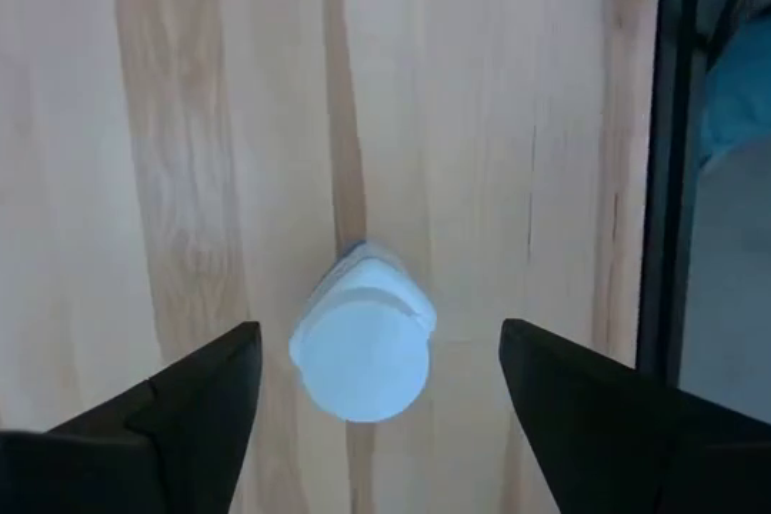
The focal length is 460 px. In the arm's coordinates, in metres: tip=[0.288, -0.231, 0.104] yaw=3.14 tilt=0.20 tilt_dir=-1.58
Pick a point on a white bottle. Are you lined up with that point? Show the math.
White bottle: at (367, 323)
Going straight down, the gripper lands at: (373, 315)
Gap right in the image ≈ -0.002 m
Gap up in the image ≈ -0.003 m
Image right, in the arm's axes = (cos(yaw), sin(yaw)) = (cos(3.14), sin(3.14)) = (-1.000, 0.002)
Image up, in the arm's axes = (-sin(yaw), cos(yaw)) = (-0.002, -1.000)
Move = gap right × image right + gap up × image up = -0.002 × (-1.000, 0.002) + (-0.003) × (-0.002, -1.000) = (0.002, 0.003) m
New position = tip + move = (0.288, -0.231) + (0.002, 0.003) = (0.290, -0.228) m
Distance to move = √(0.002² + 0.003²) = 0.004 m
Lined up (within 0.02 m)? 0.004 < 0.02, so yes
